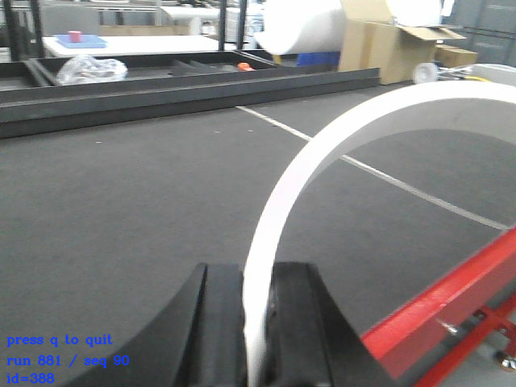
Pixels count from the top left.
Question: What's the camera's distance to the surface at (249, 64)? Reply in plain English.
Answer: I'd say 78.7 inches.

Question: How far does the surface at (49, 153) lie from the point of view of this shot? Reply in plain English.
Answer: The camera is 37.5 inches from the surface at (49, 153).

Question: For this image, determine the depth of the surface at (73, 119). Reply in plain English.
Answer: The depth is 42.2 inches.

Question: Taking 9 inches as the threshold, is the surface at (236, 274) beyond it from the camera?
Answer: no

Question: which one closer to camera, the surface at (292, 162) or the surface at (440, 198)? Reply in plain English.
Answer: The surface at (292, 162) is nearer the lens.

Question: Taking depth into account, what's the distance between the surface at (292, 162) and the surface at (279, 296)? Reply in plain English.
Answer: 5.7 inches or so.

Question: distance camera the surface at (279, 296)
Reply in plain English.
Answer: 4.0 inches or so.

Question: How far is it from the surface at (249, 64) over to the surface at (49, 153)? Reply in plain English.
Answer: 49.3 inches

